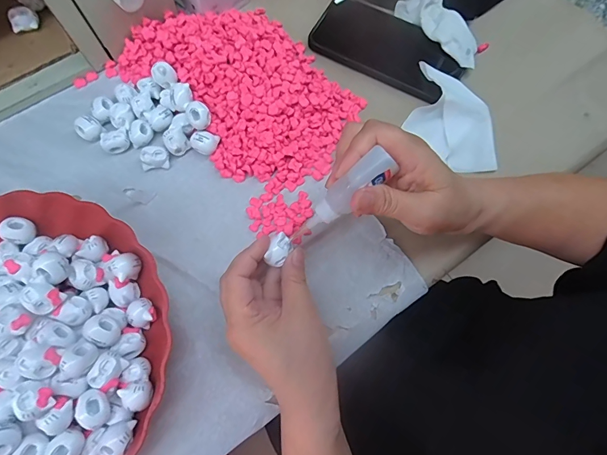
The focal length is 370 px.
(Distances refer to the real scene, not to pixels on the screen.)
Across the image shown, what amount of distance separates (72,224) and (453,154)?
1.164 feet

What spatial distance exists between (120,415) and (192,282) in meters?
0.108

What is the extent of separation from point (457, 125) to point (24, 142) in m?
0.428

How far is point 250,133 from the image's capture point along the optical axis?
13.64 inches

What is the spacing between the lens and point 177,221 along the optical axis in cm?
34.2

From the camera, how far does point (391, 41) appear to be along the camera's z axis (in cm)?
40.1

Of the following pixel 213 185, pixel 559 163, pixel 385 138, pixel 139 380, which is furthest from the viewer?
pixel 559 163

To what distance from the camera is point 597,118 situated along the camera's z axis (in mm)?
387

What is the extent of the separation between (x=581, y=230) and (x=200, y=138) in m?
0.333

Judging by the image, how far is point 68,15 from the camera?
0.328 metres

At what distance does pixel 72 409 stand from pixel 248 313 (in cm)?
14.0

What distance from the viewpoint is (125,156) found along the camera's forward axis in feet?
1.183

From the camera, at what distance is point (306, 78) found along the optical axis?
0.367 metres

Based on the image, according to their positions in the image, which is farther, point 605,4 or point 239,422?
point 605,4

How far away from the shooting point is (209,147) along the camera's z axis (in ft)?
1.146

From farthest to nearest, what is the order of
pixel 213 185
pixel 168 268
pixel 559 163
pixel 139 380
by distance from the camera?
pixel 559 163 → pixel 213 185 → pixel 168 268 → pixel 139 380

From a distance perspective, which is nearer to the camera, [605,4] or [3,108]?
[3,108]

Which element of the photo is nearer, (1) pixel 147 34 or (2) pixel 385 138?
(2) pixel 385 138

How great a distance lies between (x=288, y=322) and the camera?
265 mm

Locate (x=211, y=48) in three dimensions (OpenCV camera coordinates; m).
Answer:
(-0.088, -0.171, 0.350)

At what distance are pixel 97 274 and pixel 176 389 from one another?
4.41 inches

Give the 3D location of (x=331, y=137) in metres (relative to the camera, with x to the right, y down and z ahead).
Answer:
(0.027, -0.089, 0.363)

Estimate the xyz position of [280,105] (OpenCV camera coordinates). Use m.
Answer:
(-0.021, -0.113, 0.343)
